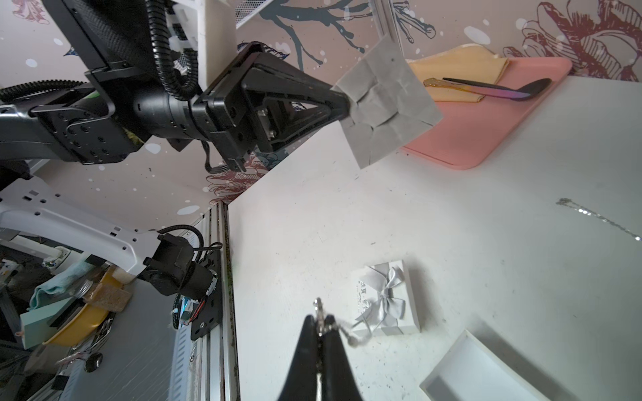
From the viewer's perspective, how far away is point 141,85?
0.209 m

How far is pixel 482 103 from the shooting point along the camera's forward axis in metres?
0.426

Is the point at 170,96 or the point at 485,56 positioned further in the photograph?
the point at 485,56

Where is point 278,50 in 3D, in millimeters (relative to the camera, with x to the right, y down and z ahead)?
(-112, -381, 623)

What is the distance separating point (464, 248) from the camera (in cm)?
29.8

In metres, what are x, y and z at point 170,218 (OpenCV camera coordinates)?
(-0.480, 0.061, 0.725)

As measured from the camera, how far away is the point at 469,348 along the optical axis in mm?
239

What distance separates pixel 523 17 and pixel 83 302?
3.867 ft

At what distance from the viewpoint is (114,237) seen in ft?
1.214

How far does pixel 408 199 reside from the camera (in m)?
0.388

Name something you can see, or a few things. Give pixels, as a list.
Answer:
- thin silver necklace [320,310]

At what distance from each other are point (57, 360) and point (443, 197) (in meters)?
1.086

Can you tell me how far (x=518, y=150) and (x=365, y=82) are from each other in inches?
12.49

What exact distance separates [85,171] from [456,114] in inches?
35.37

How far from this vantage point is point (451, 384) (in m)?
0.229

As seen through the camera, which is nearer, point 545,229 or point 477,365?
point 477,365

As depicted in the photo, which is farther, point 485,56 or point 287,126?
point 485,56

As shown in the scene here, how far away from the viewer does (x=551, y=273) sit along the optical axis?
24.1 centimetres
